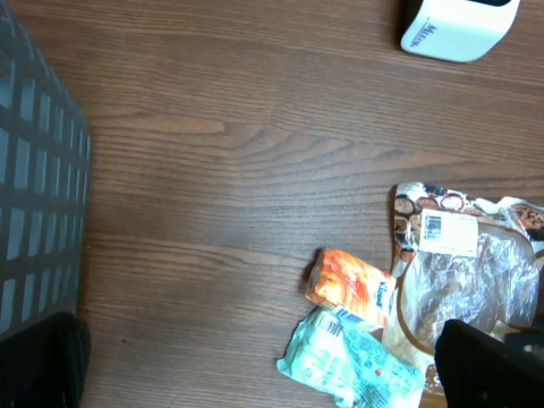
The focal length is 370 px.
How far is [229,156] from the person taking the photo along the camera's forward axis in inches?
14.34

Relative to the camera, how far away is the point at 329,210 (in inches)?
14.65

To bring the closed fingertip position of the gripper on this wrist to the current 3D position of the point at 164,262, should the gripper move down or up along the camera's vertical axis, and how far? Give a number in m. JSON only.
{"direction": "down", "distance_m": 0.022}

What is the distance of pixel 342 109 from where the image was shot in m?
0.382

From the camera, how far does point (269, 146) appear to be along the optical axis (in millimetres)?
370

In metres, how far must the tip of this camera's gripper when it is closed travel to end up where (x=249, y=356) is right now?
0.282

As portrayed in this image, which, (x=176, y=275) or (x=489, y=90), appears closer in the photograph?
(x=176, y=275)

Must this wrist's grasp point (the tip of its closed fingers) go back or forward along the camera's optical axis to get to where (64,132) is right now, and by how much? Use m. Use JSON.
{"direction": "forward", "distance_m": 0.163}

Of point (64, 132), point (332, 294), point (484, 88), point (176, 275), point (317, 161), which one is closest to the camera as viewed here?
point (64, 132)

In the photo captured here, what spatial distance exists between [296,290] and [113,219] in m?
0.189

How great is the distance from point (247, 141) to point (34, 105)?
7.74 inches

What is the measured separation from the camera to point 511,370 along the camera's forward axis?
0.070 m

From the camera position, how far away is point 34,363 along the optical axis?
75 millimetres

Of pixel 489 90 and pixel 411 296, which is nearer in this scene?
pixel 411 296

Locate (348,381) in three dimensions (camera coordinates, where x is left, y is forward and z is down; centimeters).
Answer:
(-6.9, 33.6, 16.2)

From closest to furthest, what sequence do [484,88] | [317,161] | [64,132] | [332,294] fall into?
[64,132]
[332,294]
[317,161]
[484,88]

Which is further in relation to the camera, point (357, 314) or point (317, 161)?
point (317, 161)

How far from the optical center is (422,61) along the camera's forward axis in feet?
1.303

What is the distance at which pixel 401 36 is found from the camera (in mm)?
396

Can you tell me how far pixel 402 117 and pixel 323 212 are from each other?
0.132 m

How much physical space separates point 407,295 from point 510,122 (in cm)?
22.2

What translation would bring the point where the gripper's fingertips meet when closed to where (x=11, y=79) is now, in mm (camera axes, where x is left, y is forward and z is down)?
(126, 83, -96)

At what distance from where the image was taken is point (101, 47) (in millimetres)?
358

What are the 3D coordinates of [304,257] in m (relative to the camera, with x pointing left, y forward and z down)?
(-0.032, 0.366, 0.053)

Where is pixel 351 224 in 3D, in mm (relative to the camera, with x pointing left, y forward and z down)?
(-80, 374, 21)

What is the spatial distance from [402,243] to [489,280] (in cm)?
8.0
